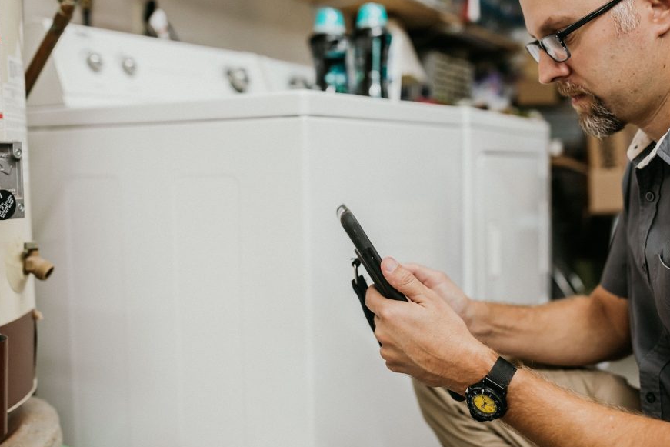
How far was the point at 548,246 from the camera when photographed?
2.21m

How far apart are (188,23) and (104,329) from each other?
1.02m

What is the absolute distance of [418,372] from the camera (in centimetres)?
95

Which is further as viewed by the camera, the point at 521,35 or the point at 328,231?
the point at 521,35

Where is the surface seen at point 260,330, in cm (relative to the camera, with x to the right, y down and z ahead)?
(-12, 18, 109)

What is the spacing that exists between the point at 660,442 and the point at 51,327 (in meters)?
1.15

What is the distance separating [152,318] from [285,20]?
139cm

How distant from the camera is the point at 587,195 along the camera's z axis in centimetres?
336

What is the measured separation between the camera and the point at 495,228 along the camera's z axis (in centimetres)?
170

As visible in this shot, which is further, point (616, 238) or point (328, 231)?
point (616, 238)

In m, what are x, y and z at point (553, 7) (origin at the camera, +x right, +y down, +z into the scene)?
(0.36, -0.36, 1.06)

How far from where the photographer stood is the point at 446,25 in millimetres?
2855

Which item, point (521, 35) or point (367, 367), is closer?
point (367, 367)

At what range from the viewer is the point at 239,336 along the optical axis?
111 centimetres

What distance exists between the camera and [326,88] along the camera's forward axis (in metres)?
1.53

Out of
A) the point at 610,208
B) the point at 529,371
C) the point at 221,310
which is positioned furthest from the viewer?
the point at 610,208

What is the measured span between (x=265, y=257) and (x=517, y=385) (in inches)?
17.2

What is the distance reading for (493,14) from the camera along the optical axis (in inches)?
121

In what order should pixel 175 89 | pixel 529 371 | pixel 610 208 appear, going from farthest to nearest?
pixel 610 208
pixel 175 89
pixel 529 371

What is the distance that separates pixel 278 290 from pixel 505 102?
269 centimetres

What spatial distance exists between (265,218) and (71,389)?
0.63 m

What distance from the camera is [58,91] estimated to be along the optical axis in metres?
1.33

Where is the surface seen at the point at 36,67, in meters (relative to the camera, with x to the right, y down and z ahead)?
(-0.58, -0.30, 1.27)
